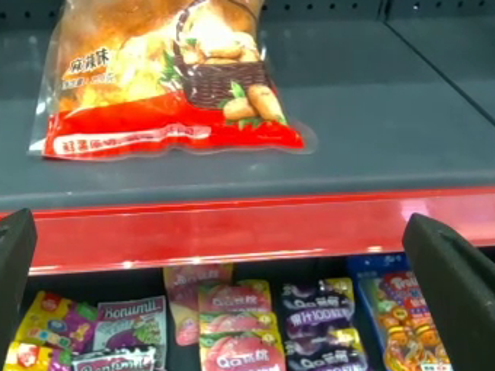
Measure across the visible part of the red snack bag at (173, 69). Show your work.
Actual size ≈ 15.2 cm
Endpoints: (45, 69), (265, 69)
Size in the image = 265 − 45 = 220 px
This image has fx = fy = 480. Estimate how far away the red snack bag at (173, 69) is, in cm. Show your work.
Distance = focal length × actual size ÷ size in the image = 480 × 15.2 ÷ 220 = 33.2 cm
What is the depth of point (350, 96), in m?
0.397
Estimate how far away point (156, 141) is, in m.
0.326
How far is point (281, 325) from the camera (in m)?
0.720
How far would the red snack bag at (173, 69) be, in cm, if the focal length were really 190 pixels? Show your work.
Distance = focal length × actual size ÷ size in the image = 190 × 15.2 ÷ 220 = 13.1 cm
